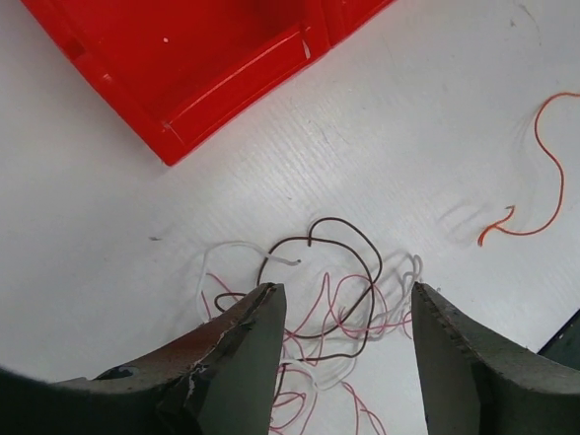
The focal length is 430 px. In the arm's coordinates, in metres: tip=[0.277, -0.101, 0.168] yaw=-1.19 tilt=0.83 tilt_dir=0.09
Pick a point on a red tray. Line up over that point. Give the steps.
Red tray: pixel (179, 58)
Going straight down, the gripper lands at: (285, 249)
Offset right in the image ~ -0.065 m
Offset up in the image ~ 0.118 m
Image right, in the arm's axes = (cos(yaw), sin(yaw)) = (cos(-1.19), sin(-1.19)) = (0.372, -0.928)
Image up, in the arm's axes = (-sin(yaw), cos(yaw)) = (0.928, 0.372)
Move = offset right * image right + offset up * image up = -0.065 * (0.372, -0.928) + 0.118 * (0.928, 0.372) = (0.085, 0.104) m
Goal = tip + move = (0.277, -0.101) + (0.085, 0.104) = (0.362, 0.003) m
Length of the move = sqrt(0.085**2 + 0.104**2) = 0.134 m
Lined up to begin with (within 0.02 m)? 0.134 >= 0.02, so no
